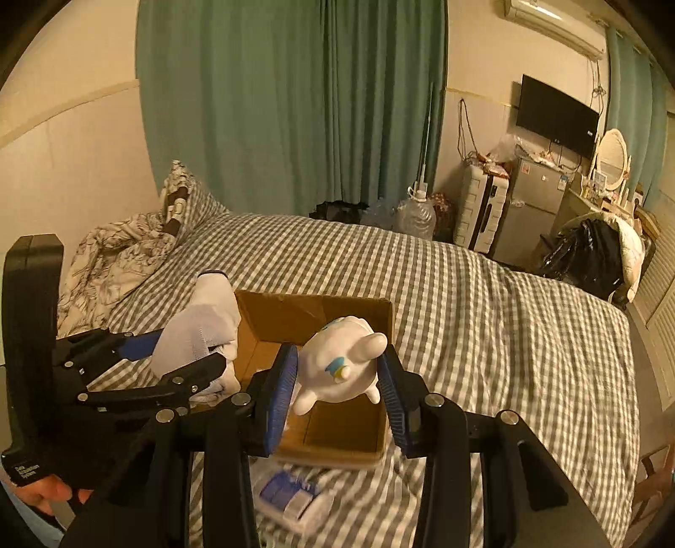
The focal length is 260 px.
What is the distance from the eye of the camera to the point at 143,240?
0.510 m

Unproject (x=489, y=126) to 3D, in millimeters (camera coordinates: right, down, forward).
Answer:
(1124, -1175, 1400)

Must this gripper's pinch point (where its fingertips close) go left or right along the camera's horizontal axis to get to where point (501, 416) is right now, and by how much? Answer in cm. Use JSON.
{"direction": "right", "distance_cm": 5.3}

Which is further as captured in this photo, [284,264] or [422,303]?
[284,264]

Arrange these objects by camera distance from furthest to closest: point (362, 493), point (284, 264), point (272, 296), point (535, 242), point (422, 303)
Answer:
point (535, 242)
point (284, 264)
point (422, 303)
point (272, 296)
point (362, 493)

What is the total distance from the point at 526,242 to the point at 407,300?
1.626 m

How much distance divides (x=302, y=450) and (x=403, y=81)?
79.97 inches

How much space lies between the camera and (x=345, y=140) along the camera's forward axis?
1777mm

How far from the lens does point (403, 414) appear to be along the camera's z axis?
0.244ft

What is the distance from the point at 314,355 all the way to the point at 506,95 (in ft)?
7.098

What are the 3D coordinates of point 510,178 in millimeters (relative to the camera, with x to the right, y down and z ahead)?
(1139, -710, 1319)

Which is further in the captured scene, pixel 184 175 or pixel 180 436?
pixel 184 175

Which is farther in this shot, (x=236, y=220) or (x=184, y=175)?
(x=236, y=220)

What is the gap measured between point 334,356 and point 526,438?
0.087m

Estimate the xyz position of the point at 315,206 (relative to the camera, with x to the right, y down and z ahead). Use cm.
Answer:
(-16.8, -69.6, 217.0)

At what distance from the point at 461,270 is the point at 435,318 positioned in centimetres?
14.0

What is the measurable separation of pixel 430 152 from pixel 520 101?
87.9 centimetres

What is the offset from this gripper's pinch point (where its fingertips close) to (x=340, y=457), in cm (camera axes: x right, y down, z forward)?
(0.3, 9.9, 4.9)

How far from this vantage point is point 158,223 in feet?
1.742

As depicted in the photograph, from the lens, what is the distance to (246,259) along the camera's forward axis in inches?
20.03

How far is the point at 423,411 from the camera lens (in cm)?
7.4

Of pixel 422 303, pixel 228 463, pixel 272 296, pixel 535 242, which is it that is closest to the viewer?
pixel 228 463

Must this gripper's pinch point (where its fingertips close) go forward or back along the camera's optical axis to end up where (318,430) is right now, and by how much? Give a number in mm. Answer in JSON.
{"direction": "forward", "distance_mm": 143}

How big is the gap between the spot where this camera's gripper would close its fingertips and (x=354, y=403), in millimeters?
191

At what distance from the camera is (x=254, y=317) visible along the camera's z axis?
34.6cm

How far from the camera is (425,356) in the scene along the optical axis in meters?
0.342

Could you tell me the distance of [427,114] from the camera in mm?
1487
